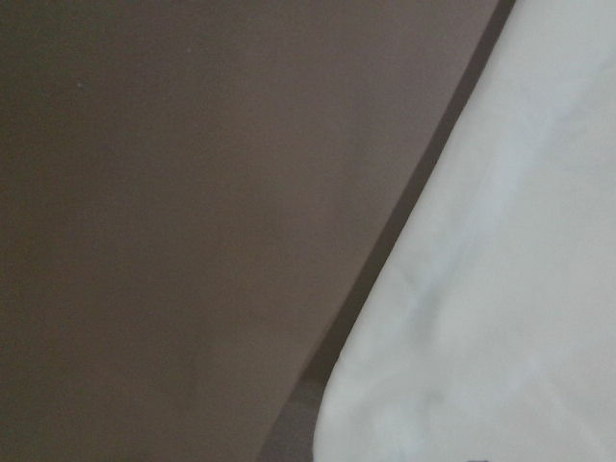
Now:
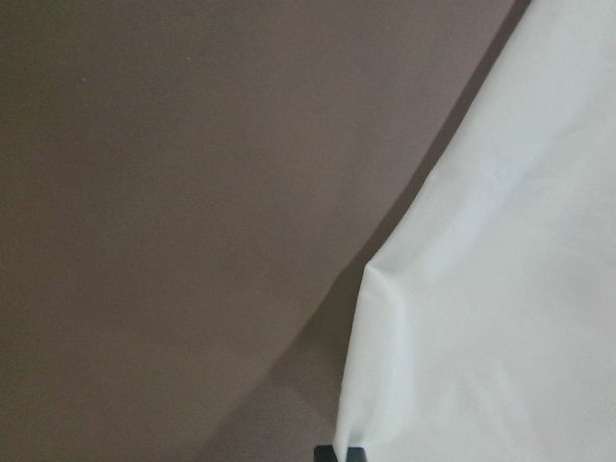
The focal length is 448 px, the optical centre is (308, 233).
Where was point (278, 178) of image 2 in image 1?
[292, 167]
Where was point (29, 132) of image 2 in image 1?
[32, 143]
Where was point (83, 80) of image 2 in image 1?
[82, 84]
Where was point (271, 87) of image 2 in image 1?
[276, 73]
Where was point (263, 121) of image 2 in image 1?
[271, 110]
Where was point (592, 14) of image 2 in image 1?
out of view
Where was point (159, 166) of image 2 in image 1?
[169, 166]
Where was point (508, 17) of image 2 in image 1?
out of view
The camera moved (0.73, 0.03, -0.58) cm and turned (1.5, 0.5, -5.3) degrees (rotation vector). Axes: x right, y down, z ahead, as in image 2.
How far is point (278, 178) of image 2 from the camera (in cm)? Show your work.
Same point in image 1: (292, 167)
Lens distortion: small
Corrected for the turn = (292, 167) rotated by (-1.5, -0.5, 5.3) degrees = (294, 178)
Disparity in x = 294 - 278 = 16 px
Pixels from centre = 294 - 308 = -14 px
Depth = (focal length * move right - pixels from centre * move ahead) / disparity = (448 * 0.73 - (-14) * (-0.58)) / 16 = (327.04 - 8.12) / 16 = 318.92 / 16 = 19.9 cm
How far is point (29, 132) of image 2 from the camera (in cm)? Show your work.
Same point in image 1: (32, 143)
Lens distortion: small
Corrected for the turn = (32, 143) rotated by (-1.5, -0.5, 5.3) degrees = (37, 129)
Disparity in x = 37 - 29 = 8 px, too small to triangulate
Estimated depth ~ 19.4 cm
